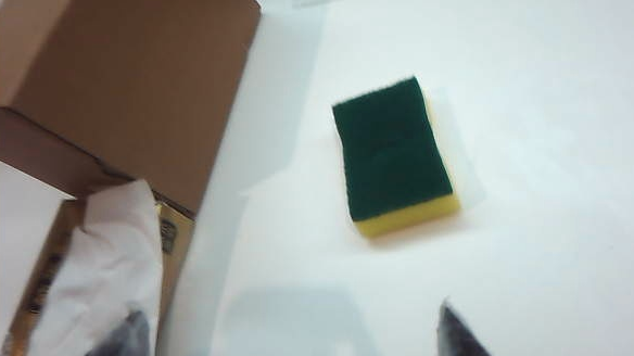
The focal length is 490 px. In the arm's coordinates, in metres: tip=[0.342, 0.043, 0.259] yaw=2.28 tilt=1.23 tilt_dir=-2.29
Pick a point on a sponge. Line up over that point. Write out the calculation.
Sponge: pixel (392, 152)
Spot straight below the gripper: below the image
Gap right in the image ≈ -0.032 m
Gap up in the image ≈ 0.163 m
Image right, in the arm's axes = (cos(yaw), sin(yaw)) = (cos(2.28), sin(2.28)) = (-0.651, 0.759)
Image up, in the arm's axes = (-sin(yaw), cos(yaw)) = (-0.759, -0.651)
Move = gap right × image right + gap up × image up = -0.032 × (-0.651, 0.759) + 0.163 × (-0.759, -0.651) = (-0.103, -0.130) m
Target = tip + move = (0.342, 0.043) + (-0.103, -0.130) = (0.239, -0.087) m
Length of the move = √((-0.103)² + (-0.130)²) = 0.166 m
Lined up already (within 0.02 m)? 0.166 ≥ 0.02, so no
